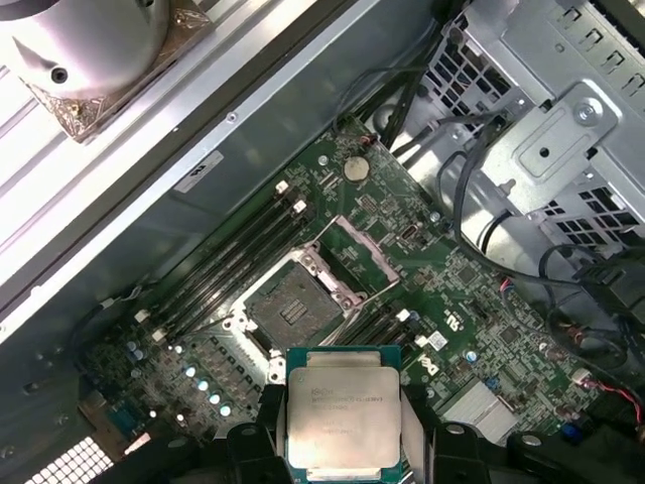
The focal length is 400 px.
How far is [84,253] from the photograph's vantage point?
17.4 centimetres

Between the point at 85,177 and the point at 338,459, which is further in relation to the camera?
the point at 85,177

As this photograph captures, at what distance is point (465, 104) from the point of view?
0.306m

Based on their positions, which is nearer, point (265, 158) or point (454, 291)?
point (265, 158)

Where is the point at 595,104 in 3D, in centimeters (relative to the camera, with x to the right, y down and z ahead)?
(16.8, -8.7, 24.1)

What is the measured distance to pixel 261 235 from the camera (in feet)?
1.054

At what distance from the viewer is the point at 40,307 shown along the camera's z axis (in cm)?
17.6

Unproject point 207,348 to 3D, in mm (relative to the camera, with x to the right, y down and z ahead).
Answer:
(-89, 80, 313)

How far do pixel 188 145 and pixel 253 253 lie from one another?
0.498 feet

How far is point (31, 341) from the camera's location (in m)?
0.233

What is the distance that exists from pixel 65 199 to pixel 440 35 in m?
0.340

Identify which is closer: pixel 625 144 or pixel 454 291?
pixel 625 144

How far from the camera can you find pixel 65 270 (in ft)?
0.573

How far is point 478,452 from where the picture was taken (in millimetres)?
102

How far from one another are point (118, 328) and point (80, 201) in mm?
120

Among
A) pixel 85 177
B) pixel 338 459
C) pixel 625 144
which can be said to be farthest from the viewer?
pixel 85 177

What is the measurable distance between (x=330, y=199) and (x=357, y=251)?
48 millimetres

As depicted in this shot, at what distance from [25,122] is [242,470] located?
1.299 feet

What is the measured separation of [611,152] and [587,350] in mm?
166

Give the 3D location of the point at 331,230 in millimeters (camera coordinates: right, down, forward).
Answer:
(9, -13, 322)

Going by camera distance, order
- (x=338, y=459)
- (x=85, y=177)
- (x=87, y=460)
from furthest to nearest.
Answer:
(x=85, y=177) → (x=87, y=460) → (x=338, y=459)

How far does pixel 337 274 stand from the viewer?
0.320 metres

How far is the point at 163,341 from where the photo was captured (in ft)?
1.006
